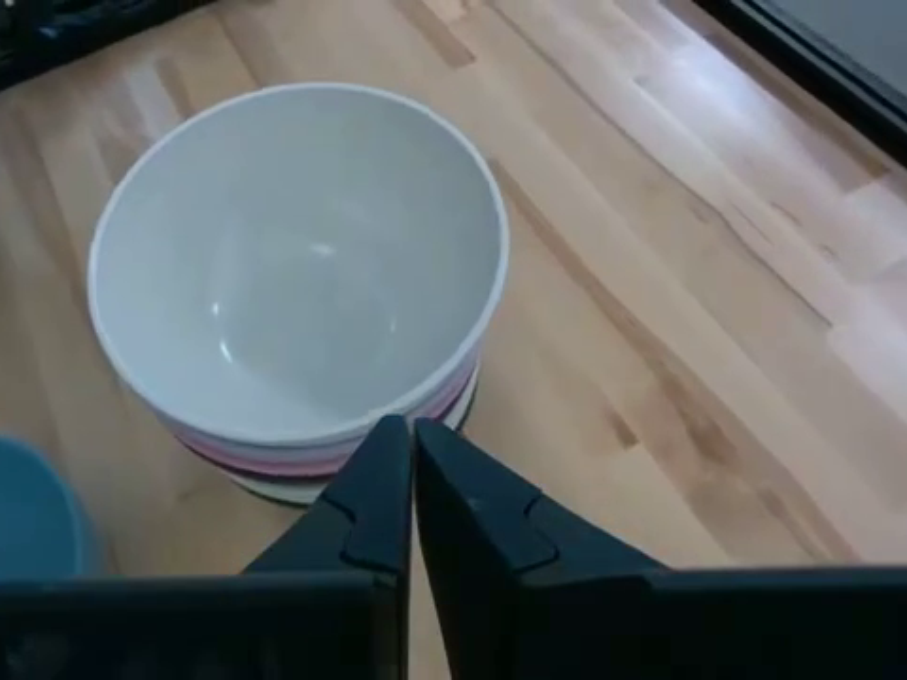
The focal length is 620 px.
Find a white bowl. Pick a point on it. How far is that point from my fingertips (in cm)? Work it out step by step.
Where the fingertips would meet: pixel (424, 443), depth ≈ 10.9 cm
White bowl: pixel (297, 267), depth ≈ 27.7 cm
Forward = object depth − fingertip depth = 27.7 − 10.9 = 16.8 cm
Right of the fingertips ≈ -4.1 cm
Down from the fingertips ≈ -5.0 cm
Total distance = √(forward² + right² + down²) = √(16.8² + (-4.1)² + (-5.0)²) = 18.0 cm
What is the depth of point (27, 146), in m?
0.51
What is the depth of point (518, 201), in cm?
43.7
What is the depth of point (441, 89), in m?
0.49
